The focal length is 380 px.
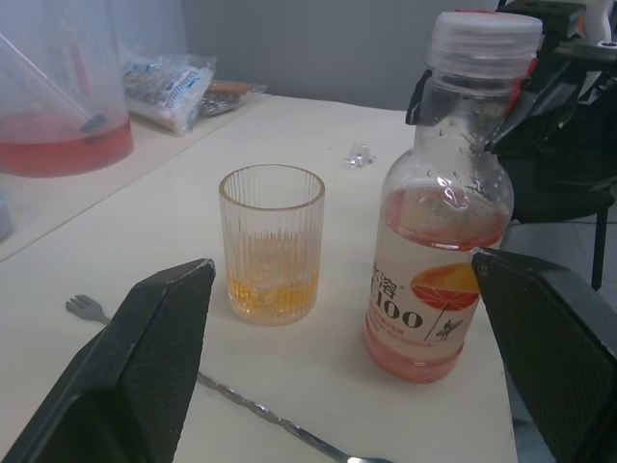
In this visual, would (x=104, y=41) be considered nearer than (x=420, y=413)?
No

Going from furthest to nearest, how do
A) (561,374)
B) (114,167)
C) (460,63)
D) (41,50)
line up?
(114,167)
(41,50)
(460,63)
(561,374)

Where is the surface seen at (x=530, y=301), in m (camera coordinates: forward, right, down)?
(0.074, 0.044, 0.014)

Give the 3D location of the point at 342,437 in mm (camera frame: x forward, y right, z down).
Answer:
(202, 18, 110)

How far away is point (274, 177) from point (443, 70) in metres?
0.149

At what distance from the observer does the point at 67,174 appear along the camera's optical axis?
1.409 ft

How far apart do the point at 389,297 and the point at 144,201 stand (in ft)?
0.992

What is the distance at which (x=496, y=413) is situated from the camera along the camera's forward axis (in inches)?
8.44

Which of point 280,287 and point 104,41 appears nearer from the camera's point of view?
point 280,287

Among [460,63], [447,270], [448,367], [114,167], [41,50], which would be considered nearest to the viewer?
[460,63]

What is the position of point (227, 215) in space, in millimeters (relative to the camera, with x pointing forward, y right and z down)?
(233, -50, -9)

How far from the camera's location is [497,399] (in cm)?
22.1

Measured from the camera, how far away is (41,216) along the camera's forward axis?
0.365 meters

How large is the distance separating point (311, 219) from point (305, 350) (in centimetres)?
8.8

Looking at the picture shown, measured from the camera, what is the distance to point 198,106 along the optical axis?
1.879ft

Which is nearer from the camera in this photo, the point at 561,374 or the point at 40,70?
the point at 561,374

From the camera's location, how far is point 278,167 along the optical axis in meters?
0.274

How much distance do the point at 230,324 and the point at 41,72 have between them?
330 millimetres

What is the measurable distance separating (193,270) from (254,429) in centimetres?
15.3

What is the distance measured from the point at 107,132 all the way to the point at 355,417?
1.370ft

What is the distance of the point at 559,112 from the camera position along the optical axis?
0.538 ft

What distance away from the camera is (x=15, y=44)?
0.357 meters

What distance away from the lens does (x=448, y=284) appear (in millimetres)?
184
